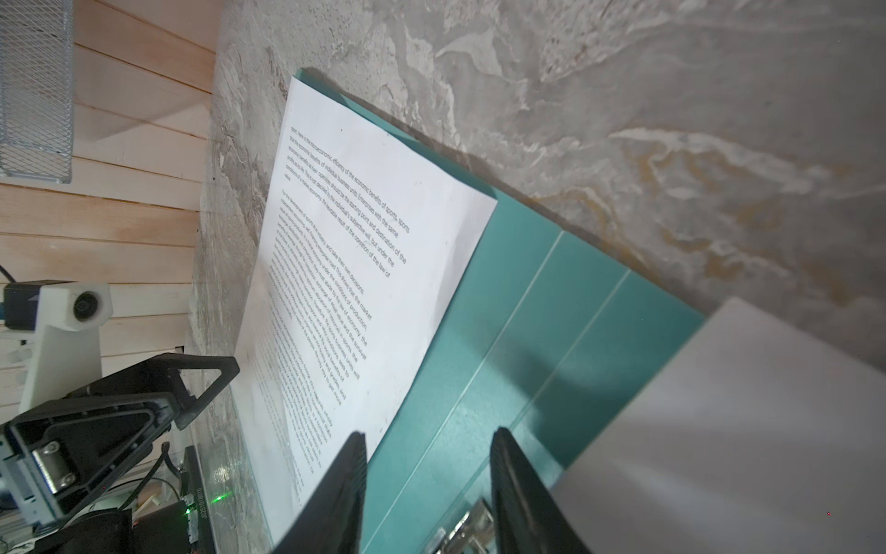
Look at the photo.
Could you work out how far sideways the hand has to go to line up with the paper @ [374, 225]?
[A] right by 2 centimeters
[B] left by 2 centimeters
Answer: [B]
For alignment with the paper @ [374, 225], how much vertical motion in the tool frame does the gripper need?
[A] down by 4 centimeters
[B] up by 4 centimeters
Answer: [B]
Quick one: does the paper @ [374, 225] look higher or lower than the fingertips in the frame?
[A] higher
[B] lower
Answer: [A]
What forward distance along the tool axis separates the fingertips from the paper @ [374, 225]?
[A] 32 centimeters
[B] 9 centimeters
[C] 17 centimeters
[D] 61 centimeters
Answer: [B]
